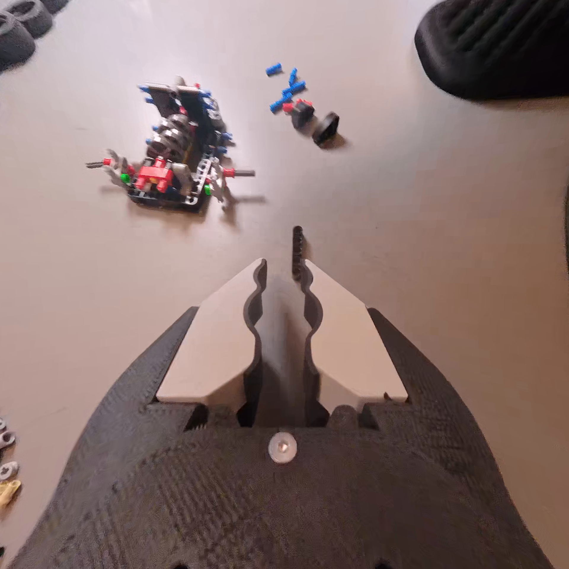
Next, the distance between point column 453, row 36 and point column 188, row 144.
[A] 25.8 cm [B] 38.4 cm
A

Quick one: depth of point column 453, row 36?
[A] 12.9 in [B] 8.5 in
B

